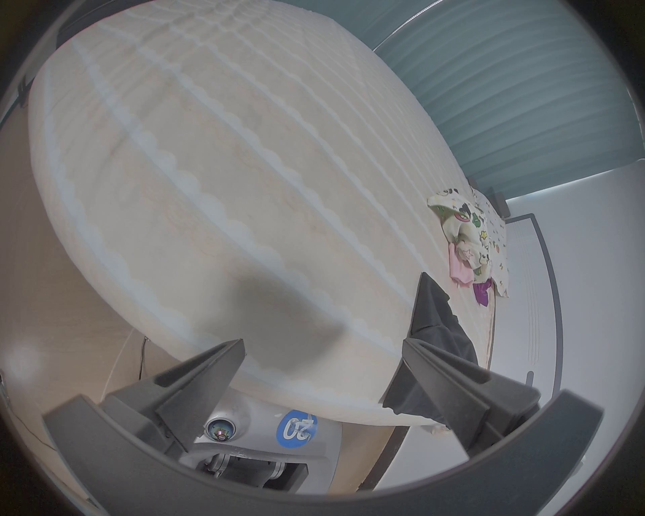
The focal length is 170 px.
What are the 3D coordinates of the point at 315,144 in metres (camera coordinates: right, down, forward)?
(-0.006, -0.133, 0.183)

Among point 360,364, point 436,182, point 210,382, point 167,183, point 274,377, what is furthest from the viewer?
point 436,182

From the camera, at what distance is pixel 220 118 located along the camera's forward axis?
12.2 centimetres

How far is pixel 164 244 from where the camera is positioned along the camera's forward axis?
3.59 inches

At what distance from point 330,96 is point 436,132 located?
942 mm

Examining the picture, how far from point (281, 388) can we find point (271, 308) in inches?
2.76

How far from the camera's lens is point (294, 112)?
174 millimetres

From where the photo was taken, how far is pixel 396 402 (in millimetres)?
165

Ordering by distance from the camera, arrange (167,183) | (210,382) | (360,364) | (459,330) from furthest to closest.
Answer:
(459,330)
(360,364)
(167,183)
(210,382)

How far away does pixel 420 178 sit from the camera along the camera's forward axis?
35.6 centimetres

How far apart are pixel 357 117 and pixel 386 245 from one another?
0.234 meters

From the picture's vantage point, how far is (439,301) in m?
0.244

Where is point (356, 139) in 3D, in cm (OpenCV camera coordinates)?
(5.4, -18.1, 23.3)

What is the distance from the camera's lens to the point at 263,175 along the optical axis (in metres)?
0.140

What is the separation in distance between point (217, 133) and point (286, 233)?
0.369 feet

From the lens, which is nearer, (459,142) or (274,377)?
(274,377)

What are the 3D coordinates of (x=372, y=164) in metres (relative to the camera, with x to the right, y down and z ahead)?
(0.079, -0.143, 0.243)

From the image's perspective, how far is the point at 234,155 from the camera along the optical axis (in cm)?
12.7

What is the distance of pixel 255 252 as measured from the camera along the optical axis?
0.127 m

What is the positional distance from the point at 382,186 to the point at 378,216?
0.200 ft

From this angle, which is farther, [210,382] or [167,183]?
[167,183]

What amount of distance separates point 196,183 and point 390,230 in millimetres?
230

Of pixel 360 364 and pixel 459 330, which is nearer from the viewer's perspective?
pixel 360 364
